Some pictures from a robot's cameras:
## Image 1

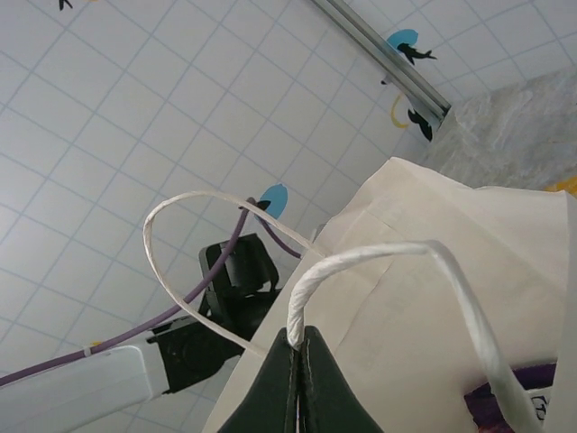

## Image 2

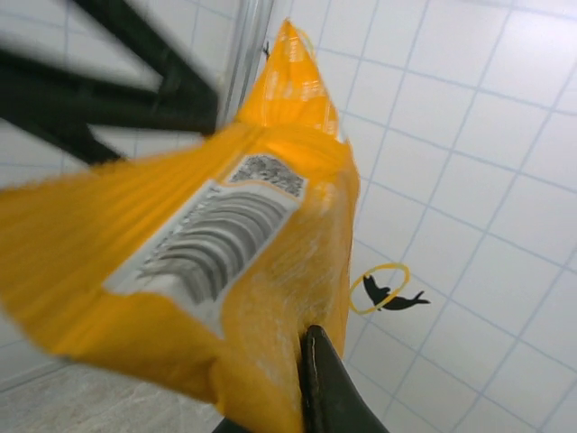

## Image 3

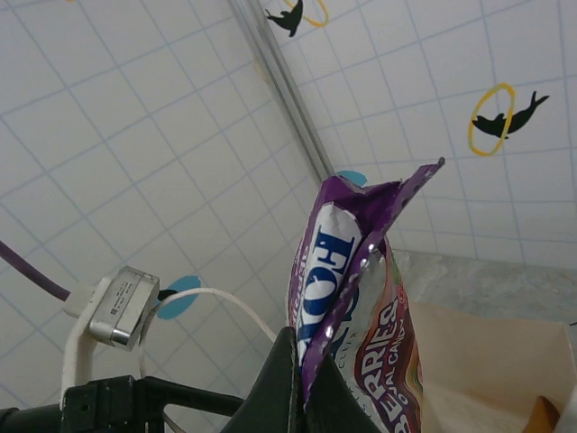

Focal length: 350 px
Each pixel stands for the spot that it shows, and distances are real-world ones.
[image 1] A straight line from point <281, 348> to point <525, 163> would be 51.5cm long.
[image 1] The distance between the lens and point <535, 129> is 48.9cm.
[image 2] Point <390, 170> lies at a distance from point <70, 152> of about 39.3cm.
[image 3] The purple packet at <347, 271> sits 7.5cm from the camera.
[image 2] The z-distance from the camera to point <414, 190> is 44.0cm.
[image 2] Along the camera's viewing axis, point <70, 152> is 12.3cm out.
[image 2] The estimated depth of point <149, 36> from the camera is 8.3cm.
